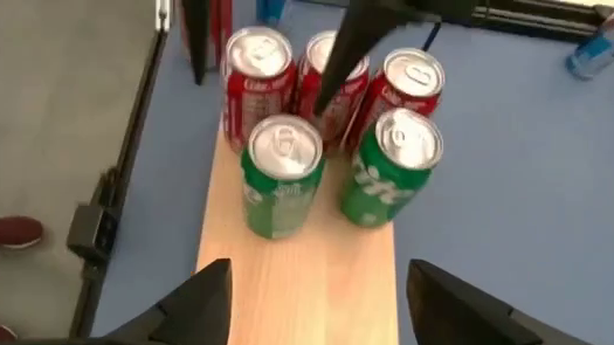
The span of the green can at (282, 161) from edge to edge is 6 centimetres.
